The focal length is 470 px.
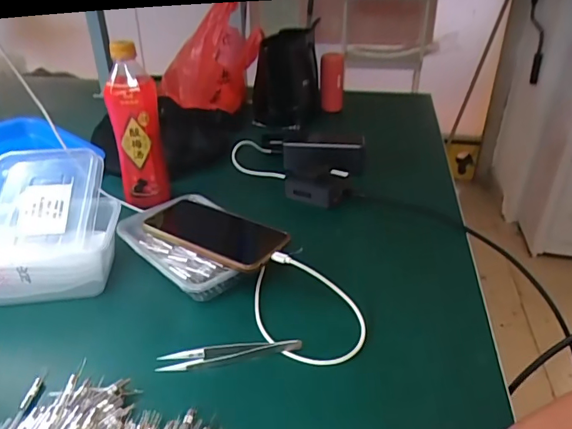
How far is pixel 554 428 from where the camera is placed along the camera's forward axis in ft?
0.969

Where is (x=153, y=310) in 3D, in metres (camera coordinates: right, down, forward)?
(-0.143, 0.104, 0.503)

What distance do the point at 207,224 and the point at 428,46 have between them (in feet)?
6.434

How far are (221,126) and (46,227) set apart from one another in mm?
483

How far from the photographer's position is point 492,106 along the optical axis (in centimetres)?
242.8

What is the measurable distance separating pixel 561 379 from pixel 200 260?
1291 millimetres

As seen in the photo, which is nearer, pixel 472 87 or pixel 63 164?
pixel 63 164

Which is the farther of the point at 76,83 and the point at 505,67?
the point at 505,67

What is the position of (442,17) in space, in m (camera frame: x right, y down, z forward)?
(0.767, -0.961, 2.274)

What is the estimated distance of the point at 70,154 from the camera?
0.591 m

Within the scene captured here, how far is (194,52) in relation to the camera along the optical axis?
0.854 meters

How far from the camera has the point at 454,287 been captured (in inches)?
20.49

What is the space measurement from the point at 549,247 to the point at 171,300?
1.828 m

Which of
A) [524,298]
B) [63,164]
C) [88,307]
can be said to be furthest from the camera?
[524,298]

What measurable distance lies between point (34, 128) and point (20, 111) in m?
0.362

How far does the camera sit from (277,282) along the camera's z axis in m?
0.492

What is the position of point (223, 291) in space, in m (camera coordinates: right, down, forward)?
(-0.067, 0.083, 0.498)

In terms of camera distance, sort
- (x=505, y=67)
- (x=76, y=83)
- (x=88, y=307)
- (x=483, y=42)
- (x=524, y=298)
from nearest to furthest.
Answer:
1. (x=88, y=307)
2. (x=76, y=83)
3. (x=524, y=298)
4. (x=505, y=67)
5. (x=483, y=42)

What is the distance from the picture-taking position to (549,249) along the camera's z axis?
75.08 inches

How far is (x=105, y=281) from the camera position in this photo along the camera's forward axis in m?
0.503

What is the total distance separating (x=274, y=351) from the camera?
418 millimetres

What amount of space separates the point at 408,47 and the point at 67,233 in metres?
2.287

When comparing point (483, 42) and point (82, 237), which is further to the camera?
point (483, 42)
